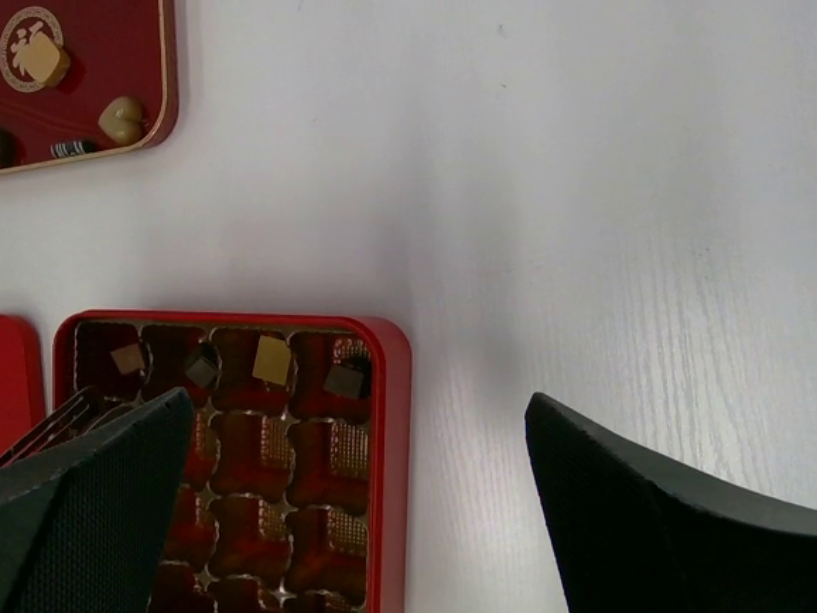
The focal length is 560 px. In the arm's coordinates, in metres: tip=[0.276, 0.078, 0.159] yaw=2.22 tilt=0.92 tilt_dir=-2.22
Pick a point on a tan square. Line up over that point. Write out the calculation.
Tan square: at (274, 356)
Spot straight below the gripper: (453, 374)
Error right in the image ≈ -0.090 m
Error up in the image ≈ 0.008 m
Image right, in the arm's axes = (cos(yaw), sin(yaw)) = (cos(2.22), sin(2.22)) = (-0.605, 0.797)
Image up, in the arm's axes = (-sin(yaw), cos(yaw)) = (-0.797, -0.605)
Move = error right × image right + error up × image up = -0.090 × (-0.605, 0.797) + 0.008 × (-0.797, -0.605) = (0.048, -0.077) m
New position = tip + move = (0.276, 0.078) + (0.048, -0.077) = (0.324, 0.001) m
Distance to move = √(0.048² + (-0.077)²) = 0.091 m
Lined up already (within 0.02 m)? 0.091 ≥ 0.02, so no
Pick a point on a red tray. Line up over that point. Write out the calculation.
Red tray: at (118, 41)
Spot straight below the gripper: (453, 374)
Error right in the image ≈ -0.208 m
Error up in the image ≈ 0.202 m
Image right, in the arm's axes = (cos(yaw), sin(yaw)) = (cos(2.22), sin(2.22)) = (-0.605, 0.797)
Image up, in the arm's axes = (-sin(yaw), cos(yaw)) = (-0.797, -0.605)
Move = error right × image right + error up × image up = -0.208 × (-0.605, 0.797) + 0.202 × (-0.797, -0.605) = (-0.035, -0.288) m
New position = tip + move = (0.276, 0.078) + (-0.035, -0.288) = (0.241, -0.210) m
Distance to move = √((-0.035)² + (-0.288)²) = 0.290 m
Lined up already (within 0.02 m)? 0.290 ≥ 0.02, so no
